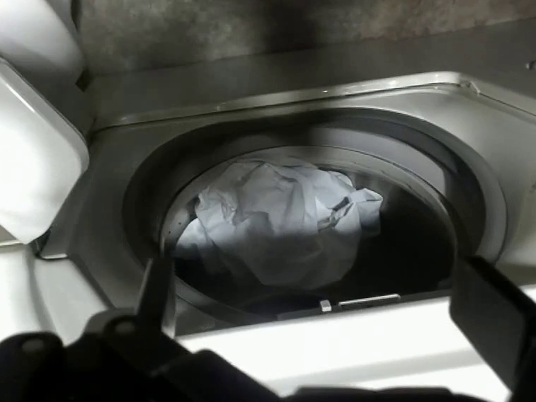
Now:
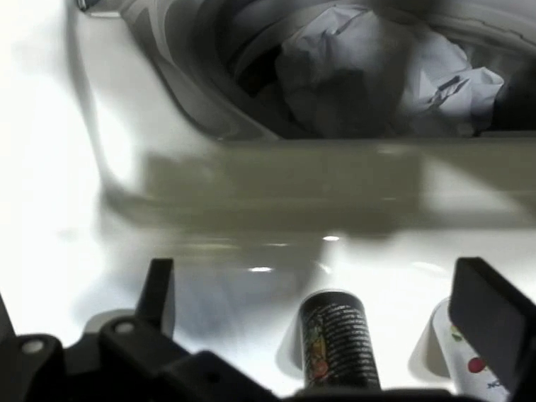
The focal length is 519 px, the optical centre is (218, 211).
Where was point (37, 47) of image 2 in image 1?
[6, 290]
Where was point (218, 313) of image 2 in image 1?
out of view
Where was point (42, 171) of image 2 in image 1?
hidden
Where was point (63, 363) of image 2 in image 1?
on the gripper
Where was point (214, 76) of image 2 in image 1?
[144, 259]
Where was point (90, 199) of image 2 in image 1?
out of view
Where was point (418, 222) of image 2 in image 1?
hidden
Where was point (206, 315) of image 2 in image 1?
out of view
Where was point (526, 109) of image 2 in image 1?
[401, 223]
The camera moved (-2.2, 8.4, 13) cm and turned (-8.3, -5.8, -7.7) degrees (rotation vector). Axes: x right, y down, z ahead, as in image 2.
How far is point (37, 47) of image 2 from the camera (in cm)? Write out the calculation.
Match in image 1: (6, 290)
Lens distortion: small
Corrected for the turn = (6, 290) rotated by (8.3, 5.8, 7.7) degrees = (63, 189)
Parallax in y = 189 - 47 = 142 px
Pixels from centre = 189 - 211 = -22 px
Depth = (focal length · move down - pixels from centre · move ahead) / parallax = (519 · 8.4 - (-22) · 13) / 142 = (4359.6 - (-286)) / 142 = 4645.6 / 142 = 32.7 cm
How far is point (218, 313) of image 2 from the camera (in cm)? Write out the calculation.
Match in image 1: out of view, so can't triangulate
Depth ≈ 33.5 cm
